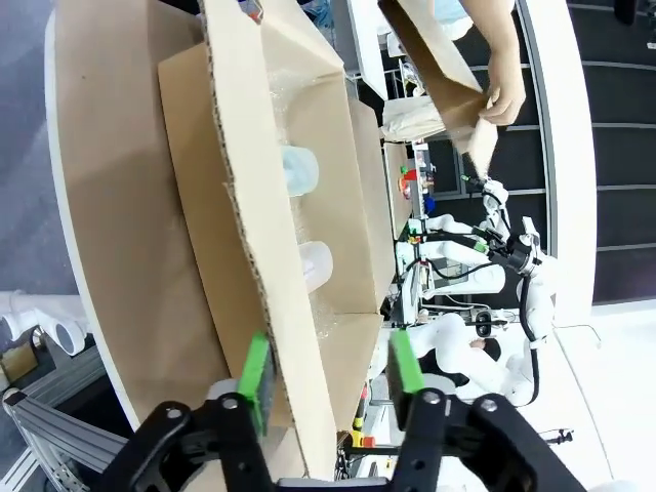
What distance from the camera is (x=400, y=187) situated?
2593 mm

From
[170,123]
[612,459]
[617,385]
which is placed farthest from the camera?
[617,385]

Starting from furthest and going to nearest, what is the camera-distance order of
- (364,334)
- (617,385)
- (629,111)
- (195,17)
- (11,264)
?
(629,111) → (617,385) → (11,264) → (364,334) → (195,17)

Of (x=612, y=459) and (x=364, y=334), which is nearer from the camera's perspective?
(x=364, y=334)

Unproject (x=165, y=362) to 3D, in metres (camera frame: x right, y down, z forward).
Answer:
(-0.127, 0.086, 0.263)

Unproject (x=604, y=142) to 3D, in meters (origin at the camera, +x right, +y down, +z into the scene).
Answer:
(3.690, -1.451, 3.850)

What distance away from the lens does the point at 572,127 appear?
3938 mm

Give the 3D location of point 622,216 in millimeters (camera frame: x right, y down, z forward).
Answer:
(4150, -491, 4060)

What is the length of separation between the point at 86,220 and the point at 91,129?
0.205ft

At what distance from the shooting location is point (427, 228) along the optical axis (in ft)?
10.845

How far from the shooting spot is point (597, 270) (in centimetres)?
440.5

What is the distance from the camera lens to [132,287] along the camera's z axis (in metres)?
0.240

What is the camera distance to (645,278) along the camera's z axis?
4.178 metres

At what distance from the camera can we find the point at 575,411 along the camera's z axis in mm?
3144

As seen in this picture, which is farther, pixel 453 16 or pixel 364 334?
pixel 453 16

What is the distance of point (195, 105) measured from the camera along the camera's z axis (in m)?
0.256

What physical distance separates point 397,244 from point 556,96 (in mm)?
3480

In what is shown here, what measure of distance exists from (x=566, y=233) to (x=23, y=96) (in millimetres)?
5550

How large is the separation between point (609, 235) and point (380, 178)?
16.022ft

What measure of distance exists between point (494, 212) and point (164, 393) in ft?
8.785

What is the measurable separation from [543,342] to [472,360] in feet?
0.896

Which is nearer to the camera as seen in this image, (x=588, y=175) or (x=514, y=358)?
(x=514, y=358)

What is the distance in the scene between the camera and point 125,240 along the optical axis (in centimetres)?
23.6
